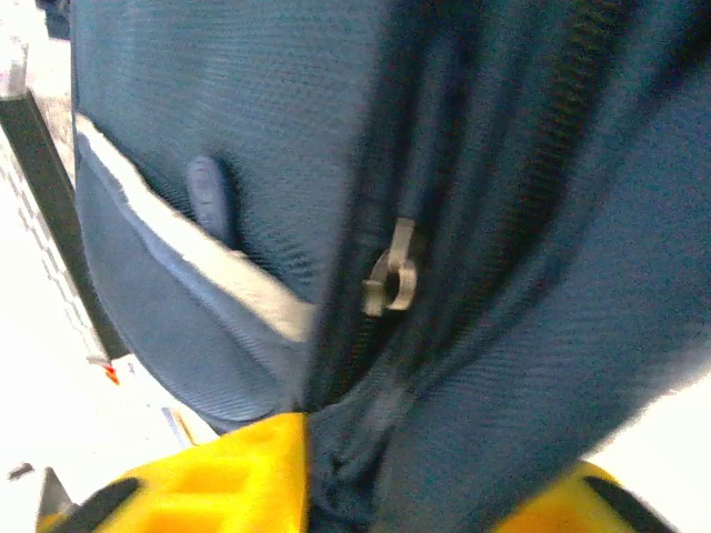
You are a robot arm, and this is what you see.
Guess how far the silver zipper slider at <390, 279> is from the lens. Close to 7.9 cm.
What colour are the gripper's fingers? Yellow and black
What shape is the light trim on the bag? It is a long, narrow strip running diagonally.
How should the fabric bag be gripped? Pinch a fold of the fabric firmly, keeping clear of the zipper so it doesn't snag.
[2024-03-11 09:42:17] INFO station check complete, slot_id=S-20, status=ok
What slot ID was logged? The logged slot ID is S-20.
